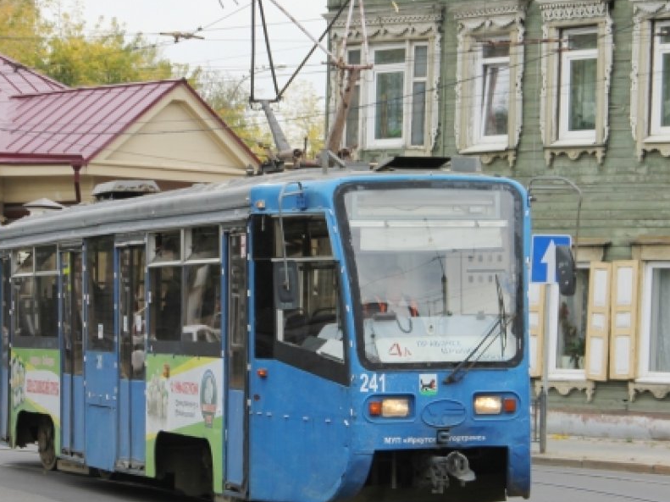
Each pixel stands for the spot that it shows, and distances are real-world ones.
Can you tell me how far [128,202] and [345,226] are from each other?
4.52 meters

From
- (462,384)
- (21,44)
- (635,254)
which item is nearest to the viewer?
(462,384)

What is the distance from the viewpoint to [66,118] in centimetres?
4275

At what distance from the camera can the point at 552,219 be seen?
1223 inches

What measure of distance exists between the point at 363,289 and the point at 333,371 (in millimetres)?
662

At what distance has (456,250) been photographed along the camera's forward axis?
49.1ft

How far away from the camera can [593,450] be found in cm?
2580

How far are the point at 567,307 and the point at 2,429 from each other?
11505mm

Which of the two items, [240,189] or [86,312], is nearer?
[240,189]

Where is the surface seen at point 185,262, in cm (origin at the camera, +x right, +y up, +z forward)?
(-133, -10, 1714)

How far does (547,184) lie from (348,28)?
421cm

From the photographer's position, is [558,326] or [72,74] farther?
[72,74]

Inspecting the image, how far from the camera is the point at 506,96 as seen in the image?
1250 inches

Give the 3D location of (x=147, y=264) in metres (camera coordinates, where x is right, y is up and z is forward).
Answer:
(-1.74, -0.13, 17.96)

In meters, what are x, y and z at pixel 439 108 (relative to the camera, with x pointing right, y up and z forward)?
(1.75, 2.40, 32.56)

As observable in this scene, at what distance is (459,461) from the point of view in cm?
1460

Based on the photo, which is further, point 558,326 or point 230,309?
point 558,326

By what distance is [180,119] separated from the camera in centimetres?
4374

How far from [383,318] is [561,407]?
649 inches

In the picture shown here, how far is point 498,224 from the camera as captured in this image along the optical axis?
15.2m

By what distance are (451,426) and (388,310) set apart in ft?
3.28

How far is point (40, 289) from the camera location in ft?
69.3

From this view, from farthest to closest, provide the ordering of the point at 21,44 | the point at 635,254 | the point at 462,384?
the point at 21,44 → the point at 635,254 → the point at 462,384
